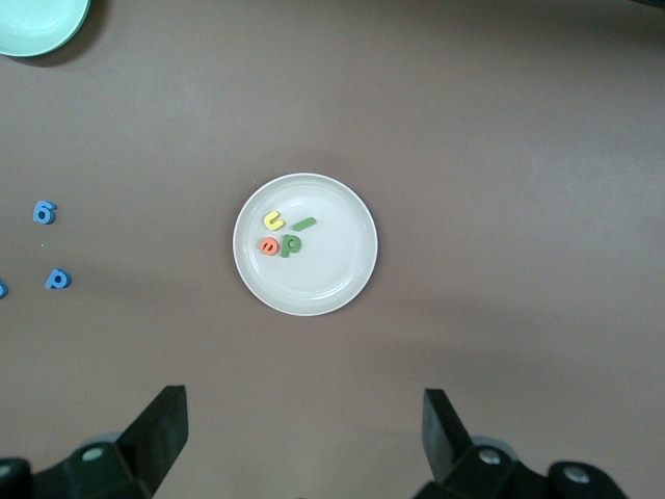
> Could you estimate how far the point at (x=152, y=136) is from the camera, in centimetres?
56.2 cm
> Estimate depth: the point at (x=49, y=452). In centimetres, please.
63.4 cm
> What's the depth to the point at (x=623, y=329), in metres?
0.588 m
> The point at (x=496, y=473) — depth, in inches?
3.8 in
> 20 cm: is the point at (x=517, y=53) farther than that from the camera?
yes
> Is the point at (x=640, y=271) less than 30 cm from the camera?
no
